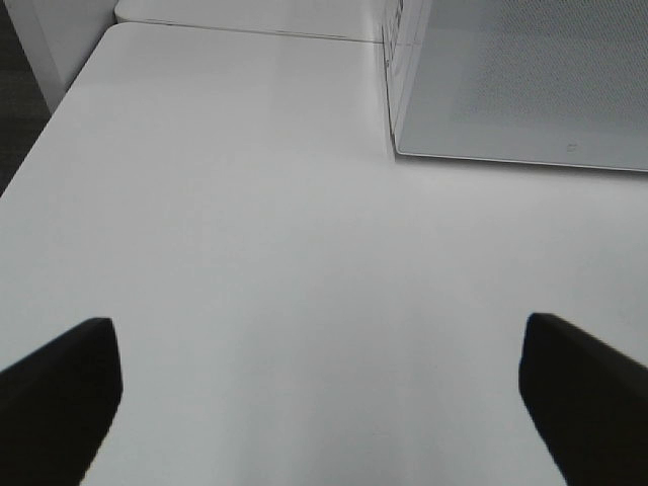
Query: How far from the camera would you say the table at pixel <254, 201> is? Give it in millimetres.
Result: 477 millimetres
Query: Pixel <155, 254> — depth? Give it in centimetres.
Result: 42.5 centimetres
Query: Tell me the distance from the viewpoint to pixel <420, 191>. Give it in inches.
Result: 19.8 inches
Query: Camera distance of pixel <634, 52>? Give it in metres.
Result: 0.425 metres
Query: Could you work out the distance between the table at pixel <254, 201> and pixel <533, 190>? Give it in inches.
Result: 11.1 inches
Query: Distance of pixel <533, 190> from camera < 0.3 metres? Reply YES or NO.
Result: NO
